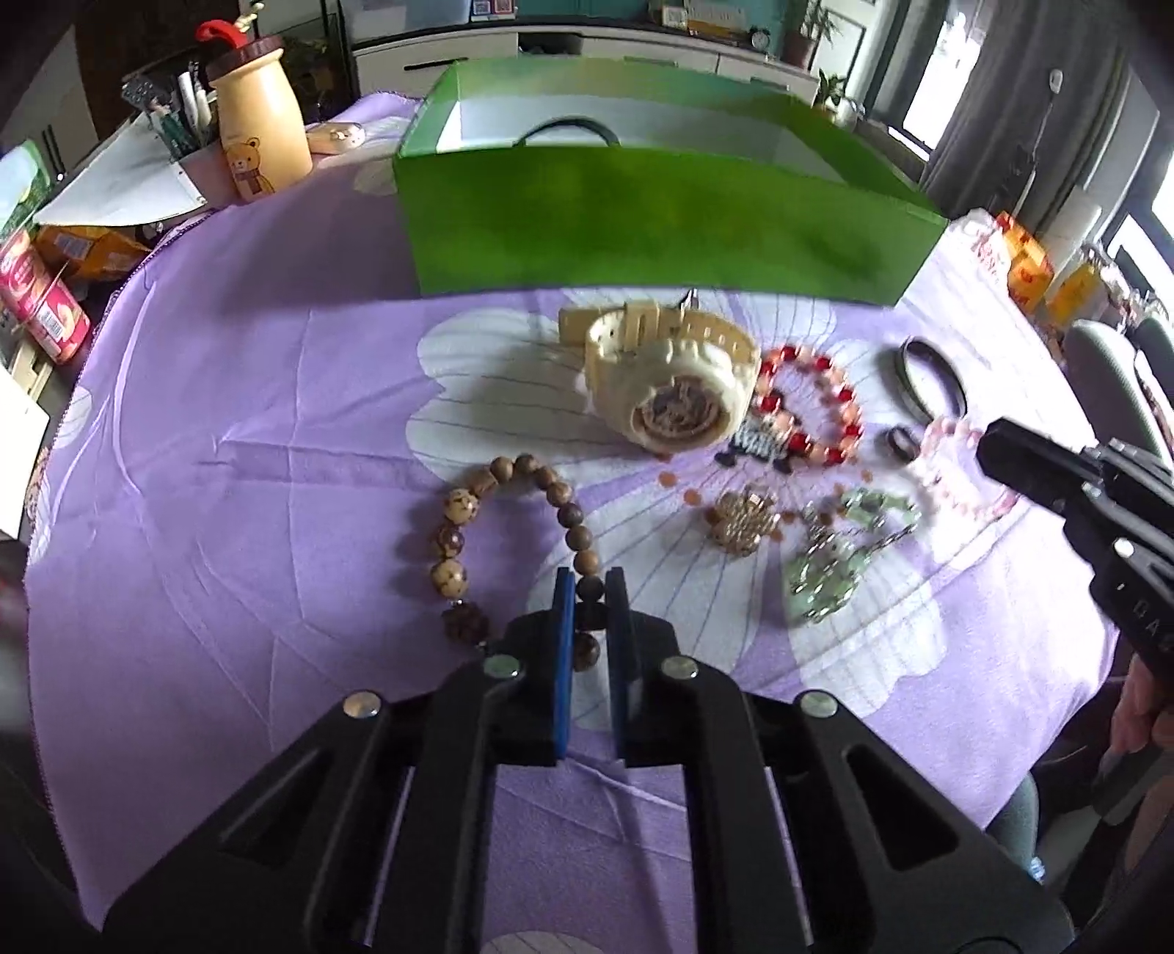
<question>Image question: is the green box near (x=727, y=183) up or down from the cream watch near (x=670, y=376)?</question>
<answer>up</answer>
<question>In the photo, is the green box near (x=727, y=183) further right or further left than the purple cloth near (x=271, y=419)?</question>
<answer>right</answer>
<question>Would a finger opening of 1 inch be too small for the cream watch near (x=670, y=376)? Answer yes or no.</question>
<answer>Yes.</answer>
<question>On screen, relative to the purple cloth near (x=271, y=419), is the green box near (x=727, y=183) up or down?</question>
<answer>up</answer>
